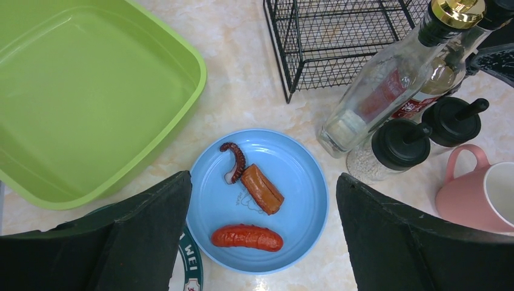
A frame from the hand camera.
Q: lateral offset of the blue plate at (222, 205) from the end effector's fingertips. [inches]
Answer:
left by 2.2 in
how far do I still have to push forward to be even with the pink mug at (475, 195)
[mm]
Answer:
~76 mm
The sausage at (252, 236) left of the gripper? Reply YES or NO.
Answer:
YES
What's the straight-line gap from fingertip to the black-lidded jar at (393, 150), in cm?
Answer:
~21.9 cm
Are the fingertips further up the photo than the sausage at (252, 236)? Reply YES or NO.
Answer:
YES
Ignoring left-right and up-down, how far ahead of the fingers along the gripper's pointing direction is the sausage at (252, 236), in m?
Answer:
~0.047 m
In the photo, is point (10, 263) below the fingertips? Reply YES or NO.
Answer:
YES
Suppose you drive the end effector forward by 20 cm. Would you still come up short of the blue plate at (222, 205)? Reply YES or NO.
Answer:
NO
